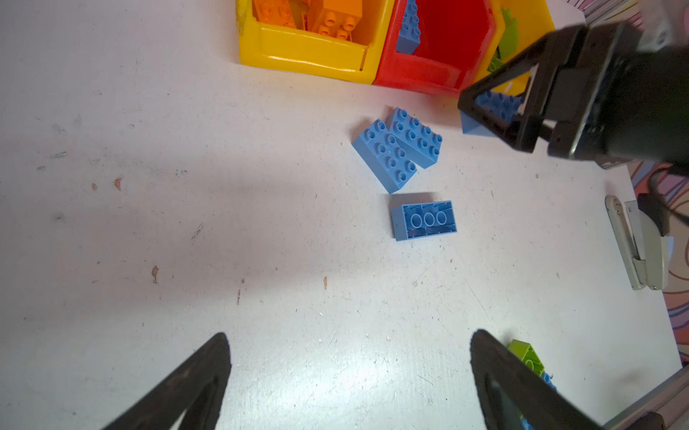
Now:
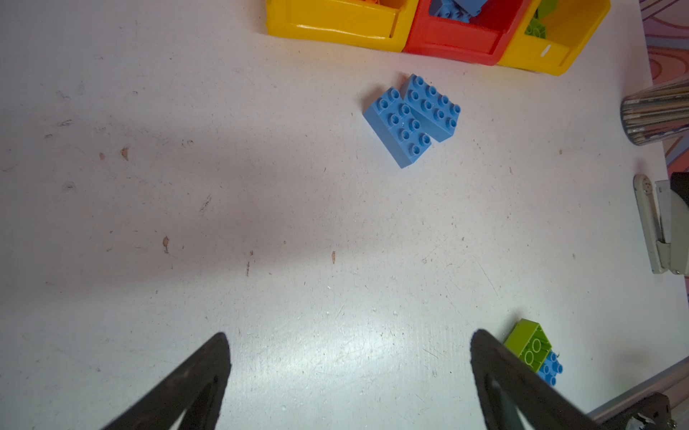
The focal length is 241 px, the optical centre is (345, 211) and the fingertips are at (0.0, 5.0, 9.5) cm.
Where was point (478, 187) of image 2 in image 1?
[463, 210]
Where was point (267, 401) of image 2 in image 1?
out of view
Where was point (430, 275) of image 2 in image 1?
[421, 298]
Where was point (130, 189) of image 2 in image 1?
[121, 219]
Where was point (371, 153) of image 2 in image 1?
[360, 179]
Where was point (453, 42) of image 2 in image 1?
[421, 76]
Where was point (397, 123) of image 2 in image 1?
[383, 152]
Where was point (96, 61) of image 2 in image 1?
[94, 96]
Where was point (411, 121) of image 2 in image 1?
[397, 150]
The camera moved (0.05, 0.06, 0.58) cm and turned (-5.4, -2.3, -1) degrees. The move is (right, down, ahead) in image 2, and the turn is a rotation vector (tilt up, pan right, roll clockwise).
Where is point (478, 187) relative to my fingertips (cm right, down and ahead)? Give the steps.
Match in image 1: (463, 210)
Lens distortion: small
Without the rotation = (463, 210) rotated by (5.4, 2.3, 1) degrees = (476, 189)
Shift in x = 476 - 478 = -2 px, too small to triangulate
Depth by eye: about 27.4 cm
Right of the camera: about 15.1 cm
Down from the camera: about -2.5 cm
Offset = (right, down, depth) - fingertips = (15.1, -2.5, 27.4) - (0.0, 5.0, 9.5) = (15.1, -7.5, 17.9) cm
Would closing now pinch that exact spot? no
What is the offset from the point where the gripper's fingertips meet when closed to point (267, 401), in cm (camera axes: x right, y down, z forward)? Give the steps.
Match in image 1: out of view, so can't triangulate
Depth by eye: about 18.0 cm
Right of the camera: about -5.8 cm
Down from the camera: about 13.3 cm
Offset = (right, down, depth) - fingertips = (-5.8, 13.3, 18.0) - (0.0, 5.0, 9.5) = (-5.8, 8.3, 8.5) cm
Would closing now pinch that exact spot? no
